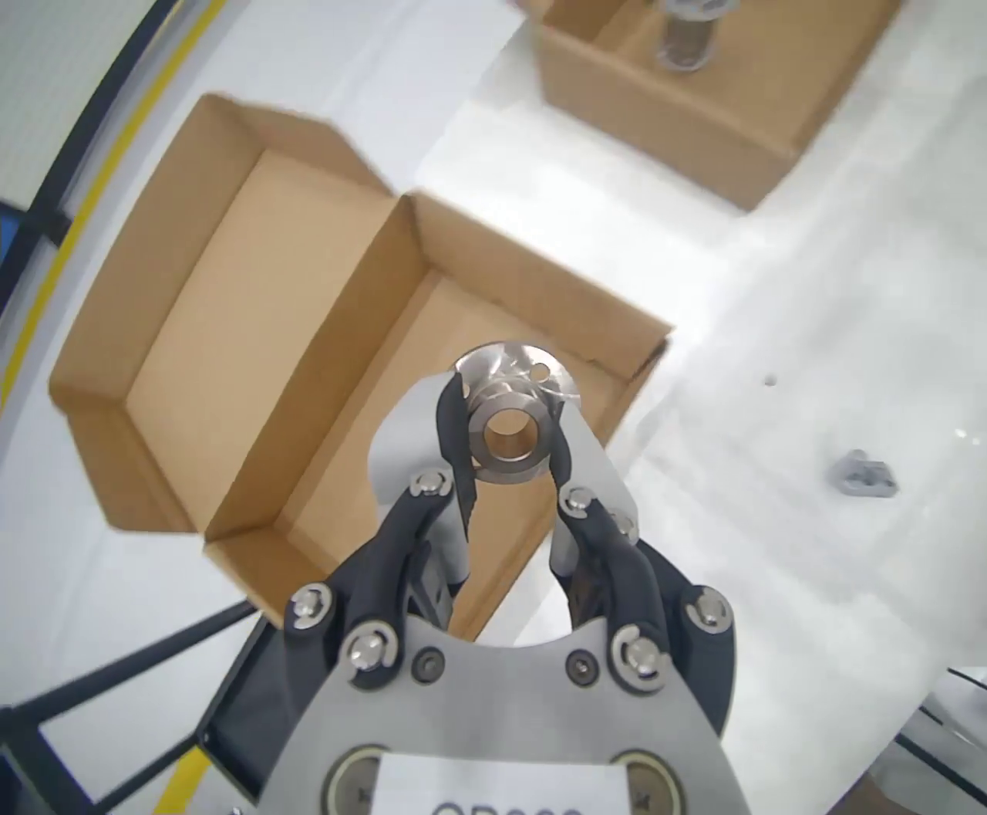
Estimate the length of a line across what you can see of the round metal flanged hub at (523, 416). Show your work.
Physical span: about 5.1 cm
Edge pixels: (509, 342), (535, 476)
Apparent span = sqrt((535 - 509)^2 + (476 - 342)^2) = 136 px
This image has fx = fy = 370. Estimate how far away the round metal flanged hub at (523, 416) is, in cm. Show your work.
Distance from the camera = focal length * physical span / apparent span = 370 * 5.1 / 136 = 13.9 cm
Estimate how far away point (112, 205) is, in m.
1.069
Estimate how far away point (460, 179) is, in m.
0.321
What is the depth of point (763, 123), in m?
0.274
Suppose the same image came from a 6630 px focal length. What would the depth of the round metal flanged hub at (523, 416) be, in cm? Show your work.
Distance from the camera = focal length * physical span / apparent span = 6630 * 5.1 / 136 = 248.6 cm
